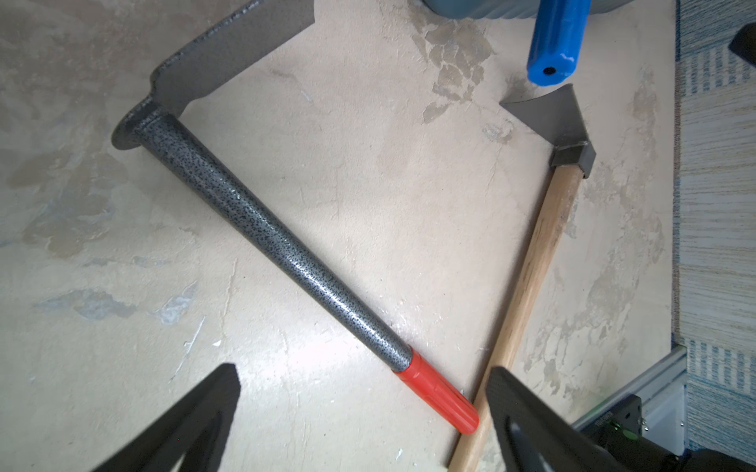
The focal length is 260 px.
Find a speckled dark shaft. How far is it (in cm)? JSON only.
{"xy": [161, 133], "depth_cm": 13.5}
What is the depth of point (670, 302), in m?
0.47
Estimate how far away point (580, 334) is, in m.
0.35
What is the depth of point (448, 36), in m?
0.24
